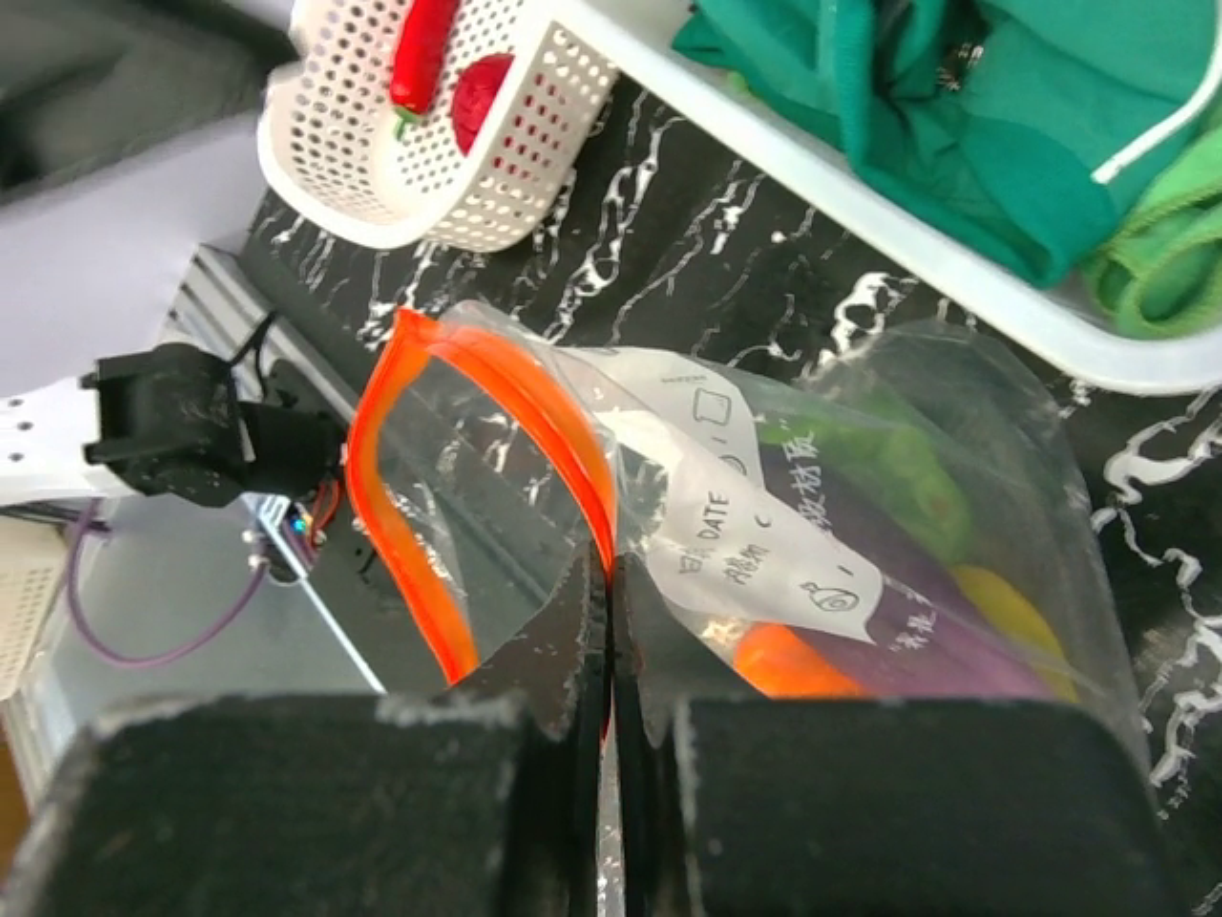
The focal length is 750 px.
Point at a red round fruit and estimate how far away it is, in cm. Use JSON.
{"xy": [493, 86], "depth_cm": 40.7}
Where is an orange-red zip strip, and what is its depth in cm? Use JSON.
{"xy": [506, 388], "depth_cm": 13.9}
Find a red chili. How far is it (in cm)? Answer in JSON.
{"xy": [424, 48], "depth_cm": 51.4}
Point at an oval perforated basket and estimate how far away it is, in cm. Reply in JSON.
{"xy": [478, 201], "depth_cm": 40.2}
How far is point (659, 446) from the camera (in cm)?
15.1
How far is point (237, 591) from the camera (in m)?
0.595
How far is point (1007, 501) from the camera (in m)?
0.265
